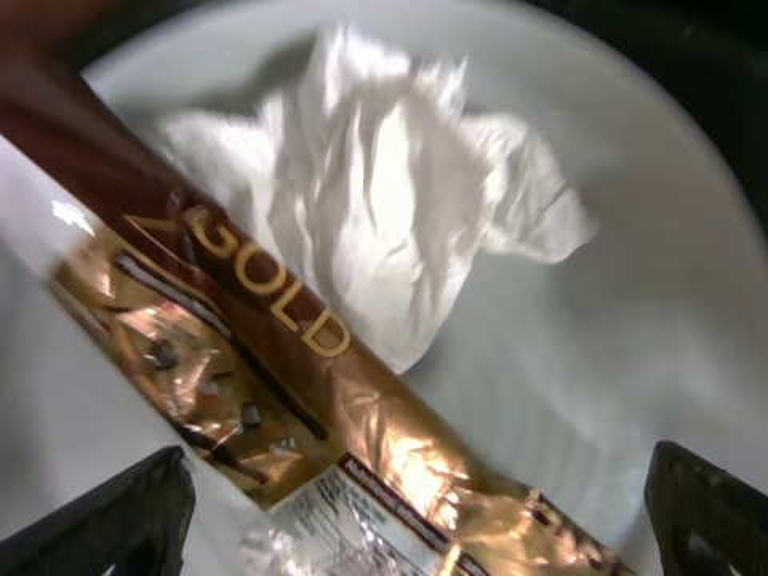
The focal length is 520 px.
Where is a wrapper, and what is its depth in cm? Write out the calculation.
Location: (242, 359)
Opposite edges: (179, 433), (306, 291)
Span in the image = sqrt((306 - 179)^2 + (433 - 291)^2) = 191 px
Real span: about 3.2 cm
Depth = focal length * real span / span in the image = 520 * 3.2 / 191 = 8.7 cm
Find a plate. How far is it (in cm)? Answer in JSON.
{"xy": [608, 352], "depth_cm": 14.1}
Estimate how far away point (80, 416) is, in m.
0.11
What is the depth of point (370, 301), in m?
0.12
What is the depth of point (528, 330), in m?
0.13
